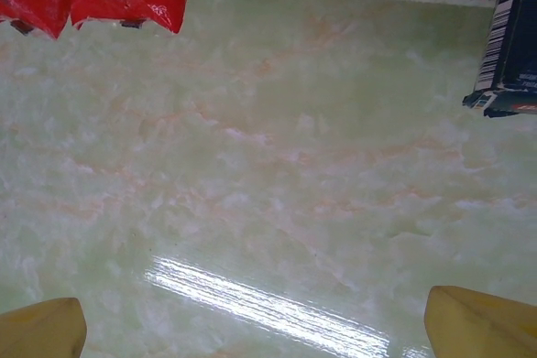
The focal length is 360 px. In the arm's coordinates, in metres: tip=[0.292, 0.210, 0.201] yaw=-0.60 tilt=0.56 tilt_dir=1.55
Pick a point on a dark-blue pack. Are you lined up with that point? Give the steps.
Dark-blue pack: pixel (509, 49)
Where the gripper would land: (332, 222)
Gap right in the picture ≈ 0.087 m
Gap up in the picture ≈ 0.085 m
Picture right, in the arm's axes = (cos(yaw), sin(yaw)) = (cos(-0.60), sin(-0.60)) = (0.825, -0.565)
Picture up, in the arm's axes = (-sin(yaw), cos(yaw)) = (0.565, 0.825)
Move = gap right × picture right + gap up × picture up = 0.087 × (0.825, -0.565) + 0.085 × (0.565, 0.825) = (0.120, 0.021) m
New position = tip + move = (0.292, 0.210) + (0.120, 0.021) = (0.412, 0.231) m
Distance to move = √(0.120² + 0.021²) = 0.122 m
Lined up (within 0.02 m)? 0.122 ≥ 0.02, so no
